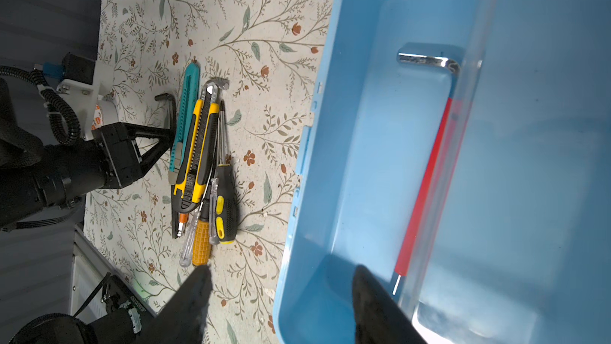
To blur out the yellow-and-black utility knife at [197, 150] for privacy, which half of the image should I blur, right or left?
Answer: left
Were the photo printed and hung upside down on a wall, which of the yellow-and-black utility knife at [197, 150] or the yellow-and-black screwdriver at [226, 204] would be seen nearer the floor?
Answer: the yellow-and-black utility knife
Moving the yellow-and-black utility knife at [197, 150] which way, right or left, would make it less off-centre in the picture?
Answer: right
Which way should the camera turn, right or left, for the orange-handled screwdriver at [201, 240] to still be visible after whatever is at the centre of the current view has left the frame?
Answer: left
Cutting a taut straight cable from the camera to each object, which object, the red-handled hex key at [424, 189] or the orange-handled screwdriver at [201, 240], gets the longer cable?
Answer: the orange-handled screwdriver
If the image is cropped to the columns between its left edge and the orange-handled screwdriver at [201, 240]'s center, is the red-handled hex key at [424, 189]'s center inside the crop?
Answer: no
